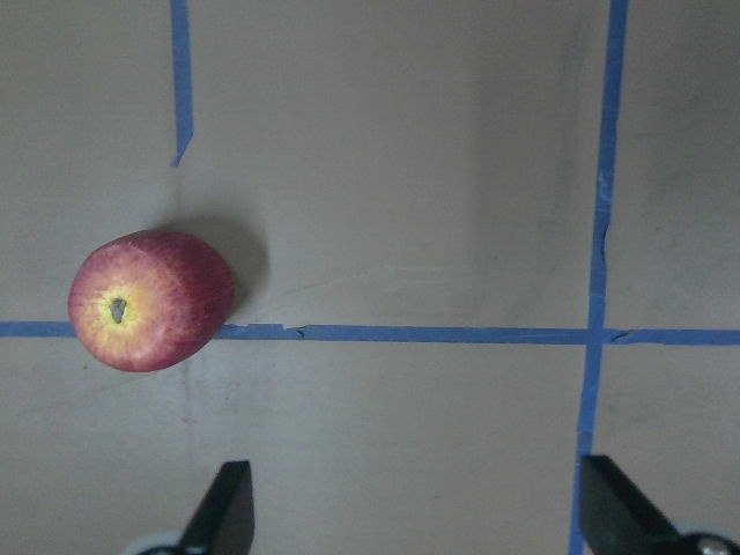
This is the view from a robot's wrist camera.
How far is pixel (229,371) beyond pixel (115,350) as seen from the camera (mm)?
73 mm
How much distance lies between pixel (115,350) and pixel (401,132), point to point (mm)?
189 mm
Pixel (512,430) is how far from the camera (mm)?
336 mm
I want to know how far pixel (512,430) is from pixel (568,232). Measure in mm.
127 mm
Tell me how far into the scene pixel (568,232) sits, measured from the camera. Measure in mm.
314 mm
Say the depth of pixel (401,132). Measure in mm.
305 mm
